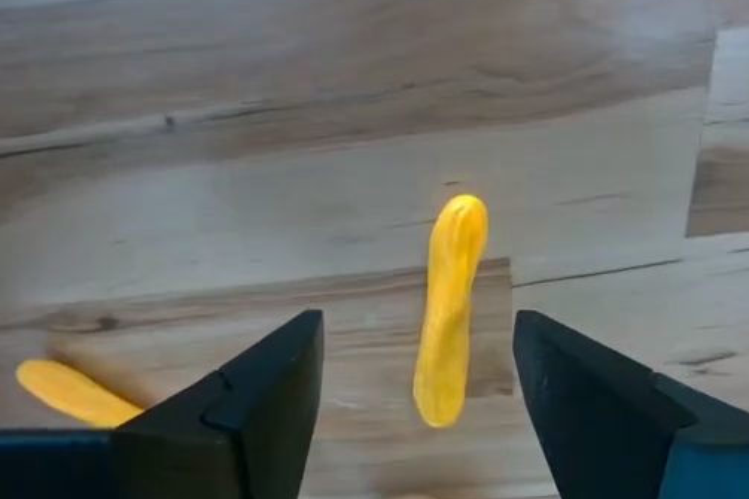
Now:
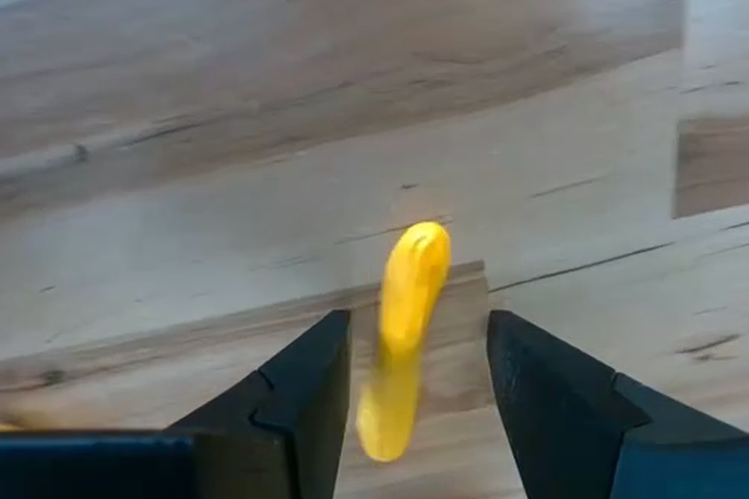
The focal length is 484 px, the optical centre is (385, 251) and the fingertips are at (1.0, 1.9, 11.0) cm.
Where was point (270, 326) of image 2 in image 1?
[316, 297]
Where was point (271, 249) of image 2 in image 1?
[325, 228]
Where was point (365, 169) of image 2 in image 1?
[417, 163]
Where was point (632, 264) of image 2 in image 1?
[643, 275]
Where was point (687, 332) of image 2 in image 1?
[687, 345]
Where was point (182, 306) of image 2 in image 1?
[237, 270]
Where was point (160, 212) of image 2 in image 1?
[230, 184]
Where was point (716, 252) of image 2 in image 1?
[723, 273]
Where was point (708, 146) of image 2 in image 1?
[723, 175]
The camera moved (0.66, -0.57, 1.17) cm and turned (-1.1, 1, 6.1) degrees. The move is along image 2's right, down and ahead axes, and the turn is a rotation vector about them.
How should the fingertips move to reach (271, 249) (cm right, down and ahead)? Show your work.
Same point in image 1: (325, 228)
Lens distortion: small
Corrected for the turn = (325, 228) rotated by (1.1, -1, -6.1) degrees = (314, 226)
Parallax in x = 314 - 271 = 43 px
Pixels from centre = 314 - 385 = -71 px
Depth = (focal length * move right - pixels from centre * move ahead) / parallax = (484 * 0.66 - (-71) * 1.17) / 43 = (319.44 - (-83.07)) / 43 = 402.51 / 43 = 9.4 cm
Right of the camera = (x - centre x) * depth / focal length = (271 - 385) * 9.4 / 484 = -2.2 cm
Down from the camera = (y - centre y) * depth / focal length = (249 - 251) * 9.4 / 484 = 0.0 cm
Offset = (right, down, depth) - fingertips = (-2.2, 0.0, 9.4) - (1.0, 1.9, 11.0) = (-3.2, -1.9, -1.6) cm
Between the fingers? no
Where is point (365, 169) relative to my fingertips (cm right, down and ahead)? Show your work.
Same point in image 1: (417, 163)
Lens distortion: small
Corrected for the turn = (417, 163) rotated by (1.1, -1, -6.1) degrees = (399, 151)
Parallax in x = 399 - 365 = 34 px
Pixels from centre = 399 - 385 = 14 px
Depth = (focal length * move right - pixels from centre * move ahead) / parallax = (484 * 0.66 - 14 * 1.17) / 34 = (319.44 - 16.38) / 34 = 303.06 / 34 = 8.9 cm
Right of the camera = (x - centre x) * depth / focal length = (365 - 385) * 8.9 / 484 = -0.4 cm
Down from the camera = (y - centre y) * depth / focal length = (169 - 251) * 8.9 / 484 = -1.5 cm
Offset = (right, down, depth) - fingertips = (-0.4, -1.5, 8.9) - (1.0, 1.9, 11.0) = (-1.4, -3.4, -2.1) cm
Between the fingers? no
